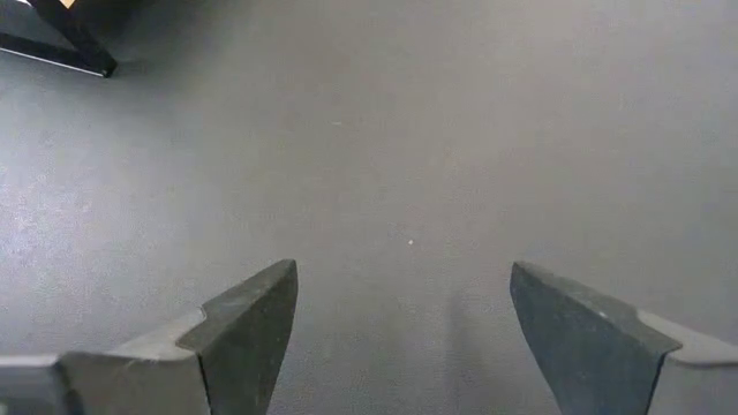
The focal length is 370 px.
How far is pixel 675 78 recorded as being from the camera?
19.2 cm

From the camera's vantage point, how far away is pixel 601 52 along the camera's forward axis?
199 mm

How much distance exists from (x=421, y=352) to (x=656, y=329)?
94 millimetres

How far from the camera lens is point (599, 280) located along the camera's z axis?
156mm

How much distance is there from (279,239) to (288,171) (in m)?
0.033

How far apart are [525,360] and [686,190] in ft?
0.366

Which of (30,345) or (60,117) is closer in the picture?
(30,345)

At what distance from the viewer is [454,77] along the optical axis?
0.638ft

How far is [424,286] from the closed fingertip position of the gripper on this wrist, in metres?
0.050

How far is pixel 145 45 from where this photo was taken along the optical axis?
20.5cm

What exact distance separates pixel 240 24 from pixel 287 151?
89mm

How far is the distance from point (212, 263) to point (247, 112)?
0.255ft

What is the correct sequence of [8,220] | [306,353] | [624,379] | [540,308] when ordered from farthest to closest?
[8,220]
[306,353]
[540,308]
[624,379]

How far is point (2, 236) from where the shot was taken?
0.166 meters

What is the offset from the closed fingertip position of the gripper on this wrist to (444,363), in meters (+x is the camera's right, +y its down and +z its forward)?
(0.018, 0.041, 0.036)

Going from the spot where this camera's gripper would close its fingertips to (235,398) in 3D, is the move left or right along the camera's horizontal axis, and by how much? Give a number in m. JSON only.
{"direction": "left", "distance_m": 0.036}

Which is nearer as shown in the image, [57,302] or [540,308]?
[540,308]

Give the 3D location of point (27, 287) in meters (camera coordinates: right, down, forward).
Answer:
(-0.147, 0.033, 0.158)

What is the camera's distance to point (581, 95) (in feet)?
0.622

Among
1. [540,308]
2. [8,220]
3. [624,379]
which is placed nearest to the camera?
[624,379]

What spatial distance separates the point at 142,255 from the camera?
16.2 cm

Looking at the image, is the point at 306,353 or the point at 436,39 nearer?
the point at 306,353

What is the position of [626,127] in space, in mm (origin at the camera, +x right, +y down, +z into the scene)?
(126, -41, 183)

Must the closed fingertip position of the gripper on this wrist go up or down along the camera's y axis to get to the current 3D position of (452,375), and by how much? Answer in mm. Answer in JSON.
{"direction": "down", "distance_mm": 44}

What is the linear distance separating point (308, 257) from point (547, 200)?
11.0 centimetres

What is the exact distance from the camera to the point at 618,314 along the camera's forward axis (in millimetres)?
72

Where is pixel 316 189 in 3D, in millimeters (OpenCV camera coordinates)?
(-26, -10, 172)
